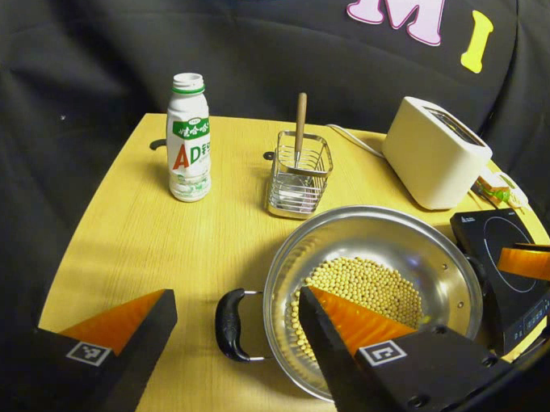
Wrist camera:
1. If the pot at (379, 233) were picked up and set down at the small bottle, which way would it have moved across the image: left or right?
Left.
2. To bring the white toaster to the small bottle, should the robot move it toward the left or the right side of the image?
Left.
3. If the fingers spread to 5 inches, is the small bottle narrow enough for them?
Yes.
